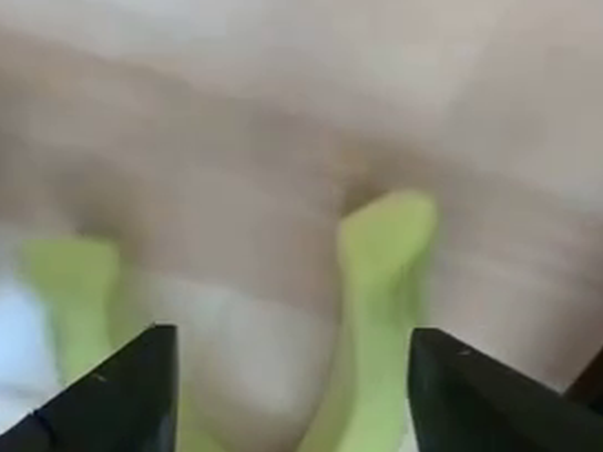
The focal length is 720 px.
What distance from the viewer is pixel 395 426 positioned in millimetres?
123

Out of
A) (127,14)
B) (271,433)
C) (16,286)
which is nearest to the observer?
(127,14)

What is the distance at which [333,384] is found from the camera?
0.428ft

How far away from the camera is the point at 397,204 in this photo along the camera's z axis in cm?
11.6

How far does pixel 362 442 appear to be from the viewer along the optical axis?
0.124m

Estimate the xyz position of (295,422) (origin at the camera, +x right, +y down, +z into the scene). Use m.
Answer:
(-0.002, 0.041, 0.149)

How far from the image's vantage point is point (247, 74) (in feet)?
0.355

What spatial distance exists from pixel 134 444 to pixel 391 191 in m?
0.064

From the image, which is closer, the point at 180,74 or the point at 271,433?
the point at 180,74

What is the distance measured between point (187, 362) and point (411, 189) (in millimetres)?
55

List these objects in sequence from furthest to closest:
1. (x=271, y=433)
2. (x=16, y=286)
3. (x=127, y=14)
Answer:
(x=271, y=433), (x=16, y=286), (x=127, y=14)

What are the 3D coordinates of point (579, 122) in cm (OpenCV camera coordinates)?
(4.3, -1.6, 11.7)

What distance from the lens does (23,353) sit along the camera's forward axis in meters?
0.135

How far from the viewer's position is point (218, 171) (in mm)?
117

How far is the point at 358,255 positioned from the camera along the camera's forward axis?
0.114m

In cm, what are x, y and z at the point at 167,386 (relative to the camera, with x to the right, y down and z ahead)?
(-1.7, 2.1, 9.1)

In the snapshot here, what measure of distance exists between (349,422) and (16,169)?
70mm

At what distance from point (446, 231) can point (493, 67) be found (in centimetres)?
2.9

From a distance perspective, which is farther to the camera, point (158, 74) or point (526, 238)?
point (526, 238)

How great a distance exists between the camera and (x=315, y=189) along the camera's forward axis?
120 millimetres

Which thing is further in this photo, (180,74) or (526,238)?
(526,238)

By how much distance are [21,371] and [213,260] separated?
0.048 meters

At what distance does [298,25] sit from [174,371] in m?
0.052
